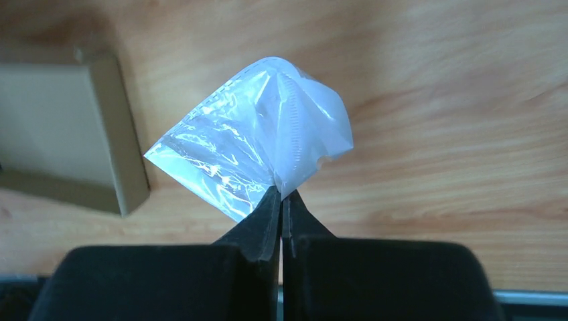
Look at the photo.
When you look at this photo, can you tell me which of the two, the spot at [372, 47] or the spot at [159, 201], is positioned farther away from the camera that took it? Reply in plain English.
Depth comparison of the spot at [372, 47] and the spot at [159, 201]: the farther is the spot at [159, 201].
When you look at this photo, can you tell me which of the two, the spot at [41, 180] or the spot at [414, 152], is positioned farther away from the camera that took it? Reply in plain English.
Depth comparison of the spot at [41, 180] and the spot at [414, 152]: the farther is the spot at [41, 180].
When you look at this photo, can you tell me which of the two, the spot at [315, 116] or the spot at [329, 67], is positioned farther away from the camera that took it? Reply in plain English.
Depth comparison of the spot at [315, 116] and the spot at [329, 67]: the farther is the spot at [329, 67].
